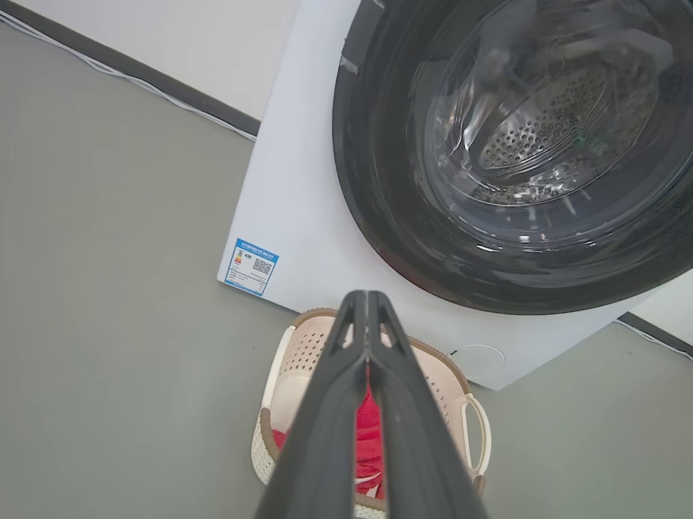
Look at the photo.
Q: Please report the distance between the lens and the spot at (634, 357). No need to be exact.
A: about 104 centimeters
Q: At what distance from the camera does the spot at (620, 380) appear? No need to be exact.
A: about 94 centimeters
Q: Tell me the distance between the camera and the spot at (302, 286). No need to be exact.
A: about 61 centimeters
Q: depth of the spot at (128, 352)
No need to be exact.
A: about 52 centimeters
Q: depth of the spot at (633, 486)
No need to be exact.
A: about 72 centimeters
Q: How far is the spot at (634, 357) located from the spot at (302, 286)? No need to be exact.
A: about 110 centimeters
